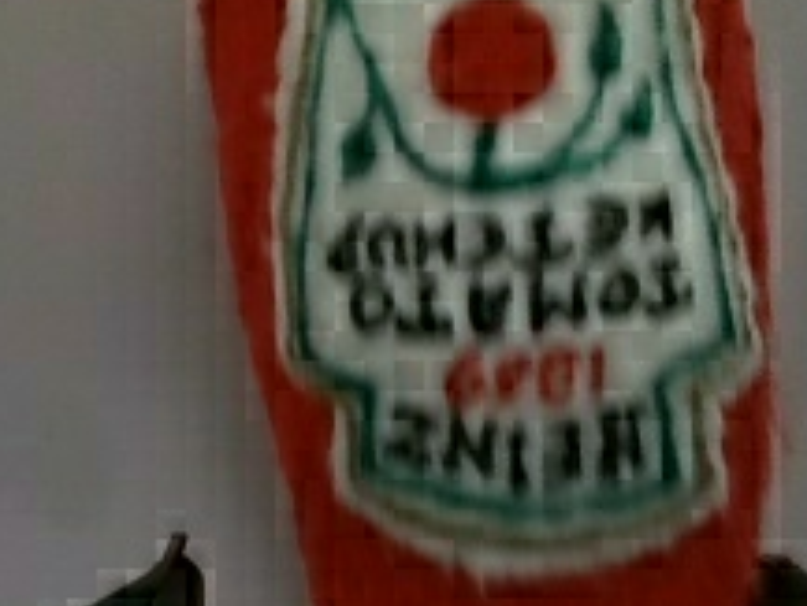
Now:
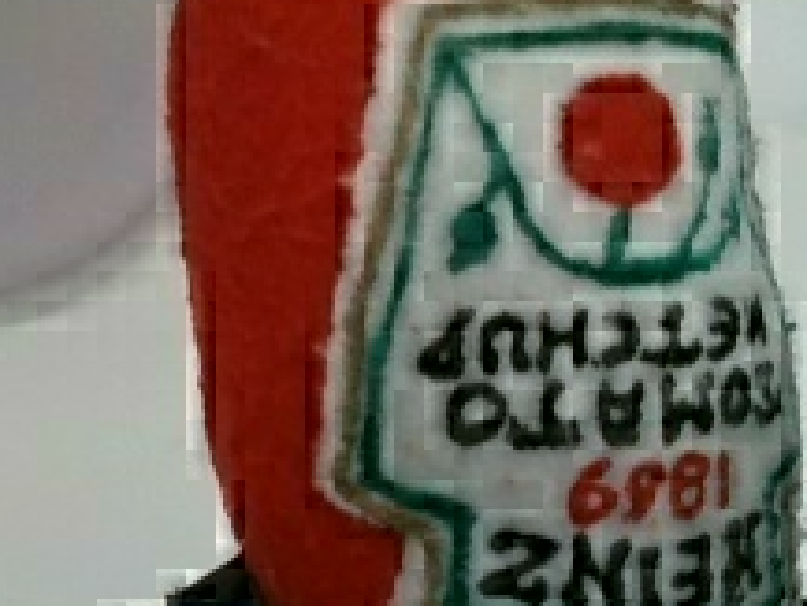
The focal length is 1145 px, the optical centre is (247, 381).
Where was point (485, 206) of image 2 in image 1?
moved
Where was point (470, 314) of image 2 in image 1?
moved
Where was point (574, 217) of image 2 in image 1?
moved
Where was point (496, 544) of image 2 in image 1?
moved
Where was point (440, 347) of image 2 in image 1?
moved
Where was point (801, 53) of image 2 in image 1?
out of view
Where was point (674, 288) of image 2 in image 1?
moved
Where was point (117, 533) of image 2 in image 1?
out of view
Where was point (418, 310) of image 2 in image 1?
moved
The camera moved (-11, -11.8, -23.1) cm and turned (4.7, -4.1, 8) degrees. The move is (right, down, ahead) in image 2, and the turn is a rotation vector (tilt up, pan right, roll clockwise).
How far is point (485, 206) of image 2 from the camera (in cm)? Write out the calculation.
In image 1: it moved, so can't triangulate
Estimated depth ≈ 11.4 cm
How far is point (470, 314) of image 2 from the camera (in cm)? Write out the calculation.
In image 1: it moved, so can't triangulate
Estimated depth ≈ 11.7 cm
